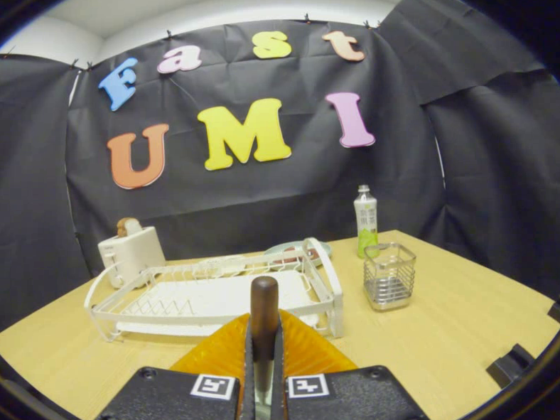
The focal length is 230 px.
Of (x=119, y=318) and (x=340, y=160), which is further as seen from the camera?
(x=340, y=160)

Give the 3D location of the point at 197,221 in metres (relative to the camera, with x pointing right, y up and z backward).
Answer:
(-0.325, -0.049, -0.860)

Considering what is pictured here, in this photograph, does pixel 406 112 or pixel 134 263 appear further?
pixel 406 112

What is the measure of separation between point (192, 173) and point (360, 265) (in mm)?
708

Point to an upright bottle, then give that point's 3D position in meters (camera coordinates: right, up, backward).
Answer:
(365, 221), at (0.221, -0.031, -0.562)

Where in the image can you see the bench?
(445, 345)

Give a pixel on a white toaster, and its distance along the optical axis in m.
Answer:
(131, 255), 0.497 m

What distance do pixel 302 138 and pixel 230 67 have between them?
51.7 cm

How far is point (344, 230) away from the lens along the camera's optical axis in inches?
35.07

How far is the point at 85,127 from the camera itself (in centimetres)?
74.6

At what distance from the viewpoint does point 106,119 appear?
773 mm

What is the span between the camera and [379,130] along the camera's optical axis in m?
0.874

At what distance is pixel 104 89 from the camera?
74.8cm

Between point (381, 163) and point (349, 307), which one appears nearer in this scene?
point (349, 307)

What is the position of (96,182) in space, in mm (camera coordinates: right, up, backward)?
(-825, 158, -781)

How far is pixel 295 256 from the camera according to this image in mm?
532

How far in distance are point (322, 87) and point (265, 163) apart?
479 millimetres

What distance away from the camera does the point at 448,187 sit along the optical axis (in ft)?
2.798

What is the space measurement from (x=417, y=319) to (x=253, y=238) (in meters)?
0.702

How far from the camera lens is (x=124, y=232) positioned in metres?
0.554
